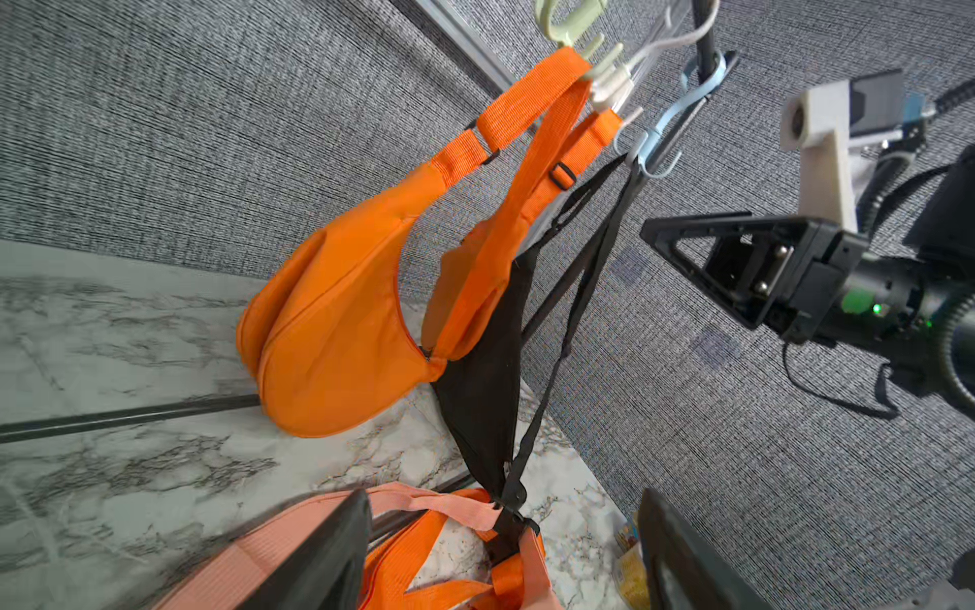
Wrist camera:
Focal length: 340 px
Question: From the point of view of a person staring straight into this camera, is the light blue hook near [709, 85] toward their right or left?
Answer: left

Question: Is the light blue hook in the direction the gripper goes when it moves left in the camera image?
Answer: no

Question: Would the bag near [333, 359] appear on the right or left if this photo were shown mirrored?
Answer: right

